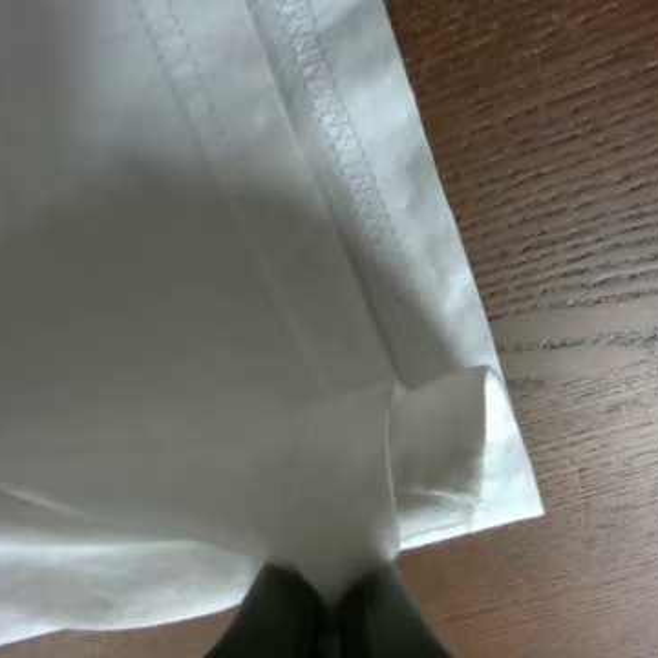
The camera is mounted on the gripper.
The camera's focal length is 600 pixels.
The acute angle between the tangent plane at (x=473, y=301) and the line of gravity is 90 degrees.
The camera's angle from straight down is 24 degrees.
